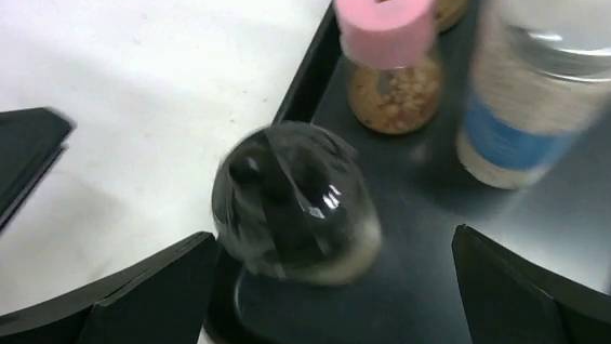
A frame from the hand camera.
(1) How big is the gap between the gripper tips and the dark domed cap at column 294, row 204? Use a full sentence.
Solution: Right now, the dark domed cap at column 294, row 204 is 0.022m from the gripper tips.
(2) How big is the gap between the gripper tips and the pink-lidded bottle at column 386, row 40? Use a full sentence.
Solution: Right now, the pink-lidded bottle at column 386, row 40 is 0.100m from the gripper tips.
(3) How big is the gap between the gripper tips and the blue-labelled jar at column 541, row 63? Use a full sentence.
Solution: Right now, the blue-labelled jar at column 541, row 63 is 0.091m from the gripper tips.
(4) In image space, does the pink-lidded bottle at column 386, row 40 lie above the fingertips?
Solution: Yes.
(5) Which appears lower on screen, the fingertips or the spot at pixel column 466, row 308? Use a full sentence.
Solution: The spot at pixel column 466, row 308 is lower in the shot.
